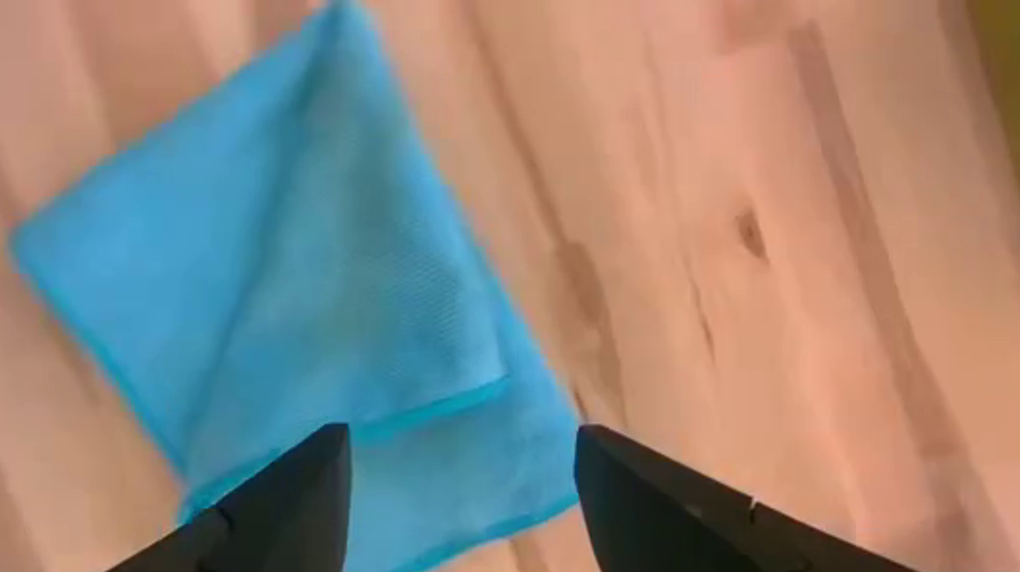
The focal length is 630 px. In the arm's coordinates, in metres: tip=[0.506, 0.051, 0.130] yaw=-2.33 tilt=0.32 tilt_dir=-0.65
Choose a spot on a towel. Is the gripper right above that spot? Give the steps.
Towel: pixel (255, 262)
Going straight down, the gripper lands at: (464, 381)
Gap right in the picture ≈ -0.077 m
Gap up in the picture ≈ 0.042 m
Picture right, in the arm's axes = (cos(yaw), sin(yaw)) = (cos(-2.33), sin(-2.33)) = (-0.688, -0.725)
Picture up, in the arm's axes = (-sin(yaw), cos(yaw)) = (0.725, -0.688)
Move = gap right * picture right + gap up * picture up = -0.077 * (-0.688, -0.725) + 0.042 * (0.725, -0.688) = (0.083, 0.027) m
Goal = tip + move = (0.506, 0.051) + (0.083, 0.027) = (0.589, 0.078) m
Distance to move = sqrt(0.083^2 + 0.027^2) = 0.087 m
Lined up (within 0.02 m)? 0.087 >= 0.02, so no
